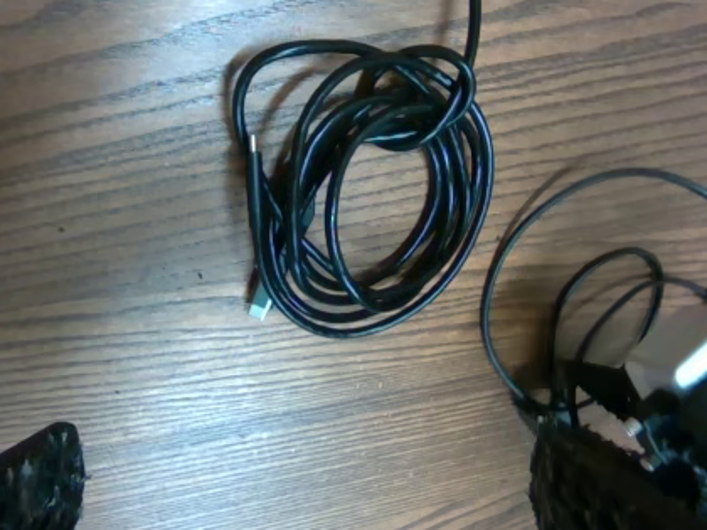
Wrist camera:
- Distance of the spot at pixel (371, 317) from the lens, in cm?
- Close to 27.1 centimeters.
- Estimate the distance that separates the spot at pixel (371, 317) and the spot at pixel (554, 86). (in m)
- That's roughly 0.141 meters.
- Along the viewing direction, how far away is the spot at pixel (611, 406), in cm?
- About 30.8 centimeters.
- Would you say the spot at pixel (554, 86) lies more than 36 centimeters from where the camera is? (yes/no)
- no
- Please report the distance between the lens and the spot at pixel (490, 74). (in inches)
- Roughly 9.9 inches from the viewpoint.
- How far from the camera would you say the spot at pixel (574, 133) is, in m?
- It's 0.279 meters away.
